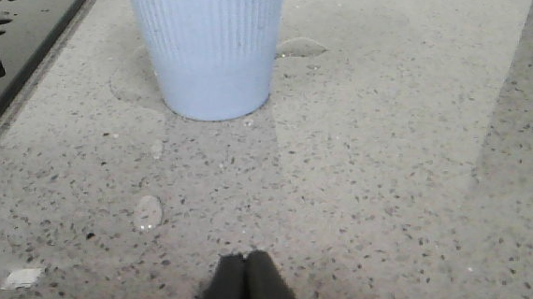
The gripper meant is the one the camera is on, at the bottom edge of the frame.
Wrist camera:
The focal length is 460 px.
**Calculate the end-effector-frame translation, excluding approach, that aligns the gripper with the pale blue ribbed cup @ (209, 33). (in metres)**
Left 0.017 metres / up 0.054 metres

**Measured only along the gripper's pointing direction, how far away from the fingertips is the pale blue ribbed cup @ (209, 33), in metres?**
About 0.097 metres

